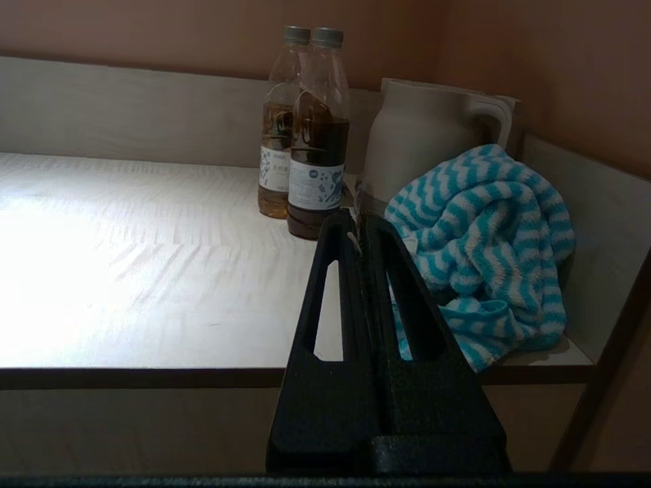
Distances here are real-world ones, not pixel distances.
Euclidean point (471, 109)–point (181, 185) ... 426 mm
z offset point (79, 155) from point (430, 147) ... 252 mm
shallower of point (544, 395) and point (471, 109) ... point (544, 395)
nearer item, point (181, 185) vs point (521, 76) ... point (521, 76)
